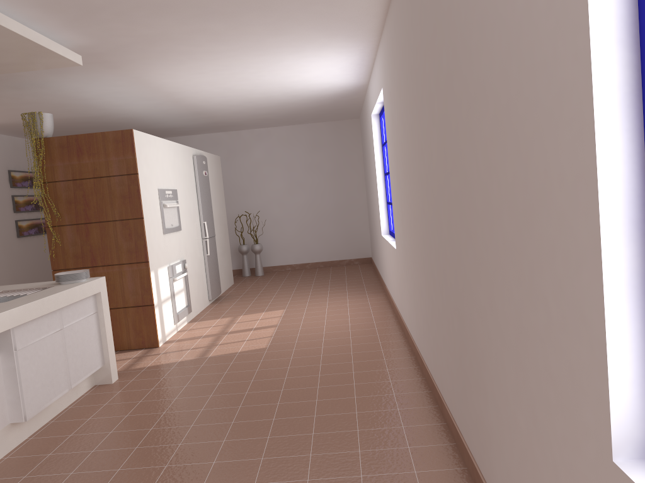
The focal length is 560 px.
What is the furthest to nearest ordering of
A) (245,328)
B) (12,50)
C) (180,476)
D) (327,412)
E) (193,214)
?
(193,214) → (245,328) → (12,50) → (327,412) → (180,476)

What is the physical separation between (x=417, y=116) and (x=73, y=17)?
2241 millimetres

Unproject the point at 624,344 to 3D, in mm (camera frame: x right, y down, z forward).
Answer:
(550, 189, 1017)

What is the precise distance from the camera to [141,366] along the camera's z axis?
4.57 metres

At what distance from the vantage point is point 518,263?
1.50 meters

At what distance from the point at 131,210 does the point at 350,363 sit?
96.3 inches

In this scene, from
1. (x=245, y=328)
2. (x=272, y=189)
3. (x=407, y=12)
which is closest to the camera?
(x=407, y=12)

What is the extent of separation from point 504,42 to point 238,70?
420 cm

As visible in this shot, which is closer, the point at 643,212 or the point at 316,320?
the point at 643,212

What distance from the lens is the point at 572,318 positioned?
1.16m

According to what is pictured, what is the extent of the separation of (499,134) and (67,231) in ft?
14.8

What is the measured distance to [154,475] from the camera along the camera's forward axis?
266 centimetres

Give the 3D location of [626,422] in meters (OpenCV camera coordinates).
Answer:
(0.56, 0.33, 1.03)

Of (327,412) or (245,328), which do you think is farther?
(245,328)

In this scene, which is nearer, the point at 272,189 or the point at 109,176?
the point at 109,176

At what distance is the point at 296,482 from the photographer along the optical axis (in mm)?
2466

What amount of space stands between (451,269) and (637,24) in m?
1.57

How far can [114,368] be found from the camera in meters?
4.24

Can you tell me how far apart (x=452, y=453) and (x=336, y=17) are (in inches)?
117

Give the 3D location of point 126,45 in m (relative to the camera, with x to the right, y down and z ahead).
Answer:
(-1.46, -1.46, 4.16)

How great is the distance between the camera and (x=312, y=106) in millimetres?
7805

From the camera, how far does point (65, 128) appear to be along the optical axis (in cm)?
768

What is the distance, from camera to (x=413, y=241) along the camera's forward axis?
370cm
